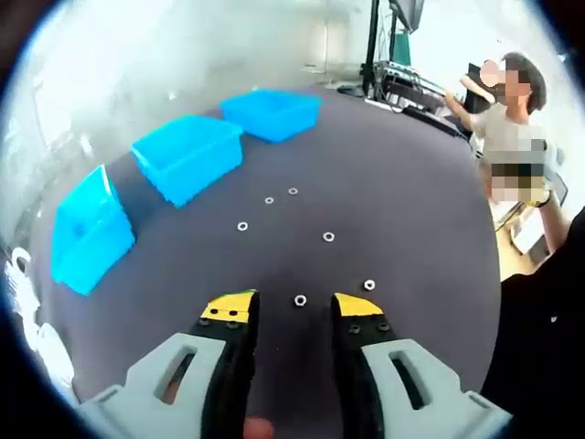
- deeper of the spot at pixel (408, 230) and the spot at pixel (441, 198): spot at pixel (441, 198)
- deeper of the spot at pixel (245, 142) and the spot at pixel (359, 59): spot at pixel (359, 59)
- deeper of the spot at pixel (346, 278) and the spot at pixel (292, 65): spot at pixel (292, 65)
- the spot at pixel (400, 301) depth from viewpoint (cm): 13
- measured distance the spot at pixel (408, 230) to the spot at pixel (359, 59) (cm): 135
